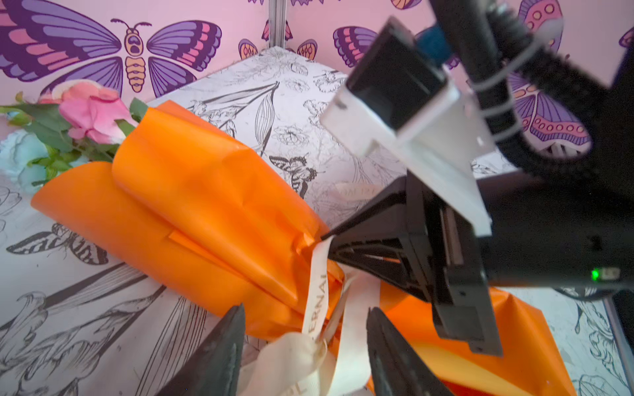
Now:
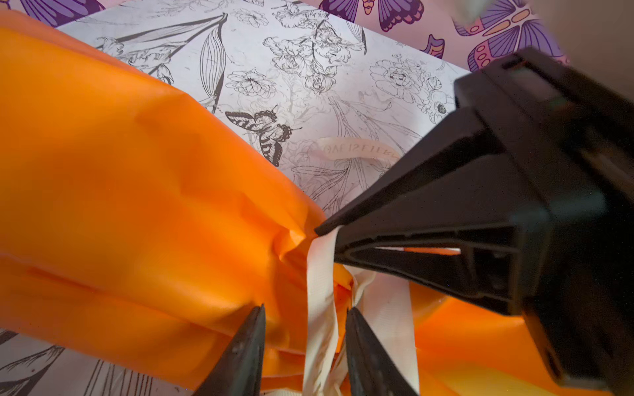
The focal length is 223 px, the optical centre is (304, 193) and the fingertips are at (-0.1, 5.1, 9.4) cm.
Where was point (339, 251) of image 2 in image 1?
[333, 252]
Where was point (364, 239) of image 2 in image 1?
[345, 244]
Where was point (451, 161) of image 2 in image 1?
[388, 204]
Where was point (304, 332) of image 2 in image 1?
[306, 298]
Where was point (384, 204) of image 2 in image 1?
[357, 224]
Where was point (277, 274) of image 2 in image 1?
[295, 262]
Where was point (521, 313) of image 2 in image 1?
[429, 297]
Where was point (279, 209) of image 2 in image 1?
[299, 221]
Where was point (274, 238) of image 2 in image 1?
[294, 238]
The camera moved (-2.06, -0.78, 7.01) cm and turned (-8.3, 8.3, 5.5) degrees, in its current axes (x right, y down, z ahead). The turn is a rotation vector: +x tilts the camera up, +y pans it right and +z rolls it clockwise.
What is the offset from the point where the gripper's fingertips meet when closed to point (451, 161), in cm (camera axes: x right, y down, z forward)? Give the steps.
Same point in image 1: (388, 204)
Lens distortion: small
Without the rotation = (388, 204) rotated by (8.3, -8.3, -5.5) degrees = (352, 166)
Shift in x = 352 - 451 = -99 px
Pixels from centre = 352 - 304 = 48 px
Depth = (focal length * move right - pixels from centre * move ahead) / shift = (223 * (-2.06) - 48 * 7.01) / (-99) = (-459.38 - 336.48) / (-99) = -795.86 / (-99) = 8.0 cm
Right of the camera = (x - centre x) * depth / focal length = (451 - 304) * 8.0 / 223 = 5.3 cm
Down from the camera = (y - centre y) * depth / focal length = (161 - 193) * 8.0 / 223 = -1.1 cm
From the fingertips = (right, down, depth) - fingertips = (5.3, -1.1, 8.0) - (-0.1, 5.1, 9.4) = (5.4, -6.2, -1.4) cm
Between the fingers? no
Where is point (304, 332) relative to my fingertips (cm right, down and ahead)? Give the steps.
Same point in image 1: (306, 298)
Lens distortion: small
Without the rotation = (306, 298) rotated by (8.3, -8.3, -5.5) degrees = (282, 262)
Shift in y = 262 - 332 = -70 px
Pixels from centre = 262 - 193 = 69 px
Depth = (focal length * move down - pixels from centre * move ahead) / shift = (223 * (-0.78) - 69 * 7.01) / (-70) = (-173.94 - 483.69) / (-70) = -657.63 / (-70) = 9.4 cm
Right of the camera ≈ 0.0 cm
Down from the camera ≈ 5.5 cm
From the fingertips = (right, down, depth) - fingertips = (0.0, 5.5, 9.4) - (-0.1, 5.1, 9.4) = (0.1, 0.4, 0.0) cm
Between the fingers? yes
